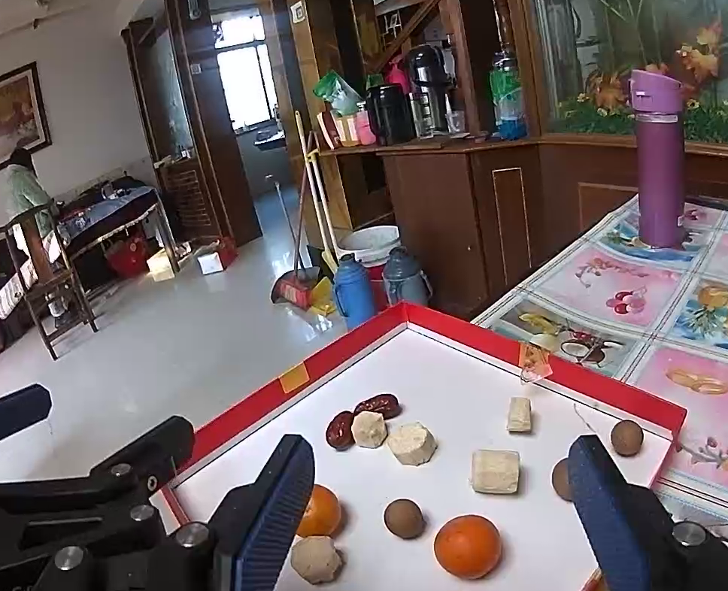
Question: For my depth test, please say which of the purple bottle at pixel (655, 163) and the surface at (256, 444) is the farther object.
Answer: The purple bottle at pixel (655, 163), it's more distant.

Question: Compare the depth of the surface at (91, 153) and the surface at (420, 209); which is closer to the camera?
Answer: The nearer one is the surface at (420, 209).

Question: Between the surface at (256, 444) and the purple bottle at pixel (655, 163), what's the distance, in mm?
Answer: ~518 mm

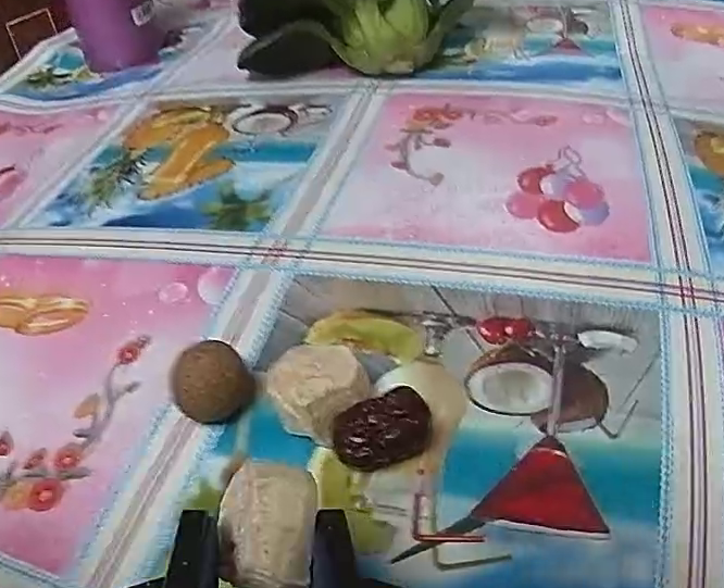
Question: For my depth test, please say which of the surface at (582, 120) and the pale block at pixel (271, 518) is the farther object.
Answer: The surface at (582, 120), it's more distant.

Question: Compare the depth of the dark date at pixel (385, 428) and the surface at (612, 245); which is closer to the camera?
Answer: The nearer one is the dark date at pixel (385, 428).

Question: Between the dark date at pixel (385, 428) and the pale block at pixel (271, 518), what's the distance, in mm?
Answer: ~49 mm

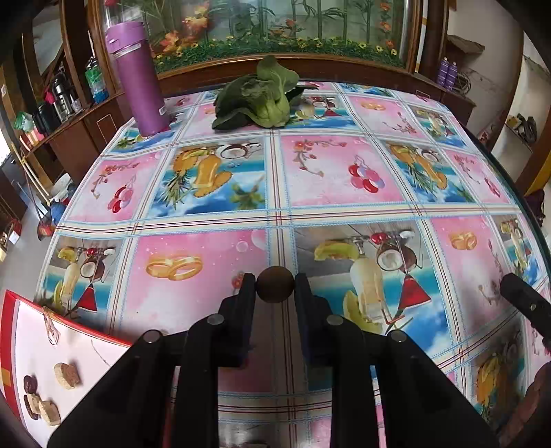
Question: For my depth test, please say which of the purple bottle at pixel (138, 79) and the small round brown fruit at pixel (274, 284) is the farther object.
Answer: The purple bottle, it's more distant.

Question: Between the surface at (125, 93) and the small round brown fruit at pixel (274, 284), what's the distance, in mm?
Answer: ~369 mm

